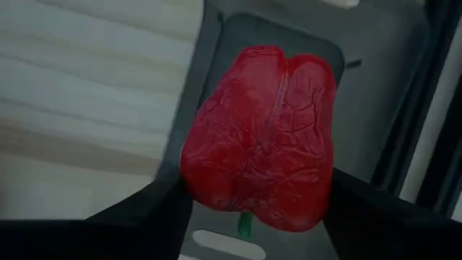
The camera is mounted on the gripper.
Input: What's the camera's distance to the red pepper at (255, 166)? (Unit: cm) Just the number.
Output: 8.2
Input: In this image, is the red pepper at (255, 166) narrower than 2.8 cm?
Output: No.
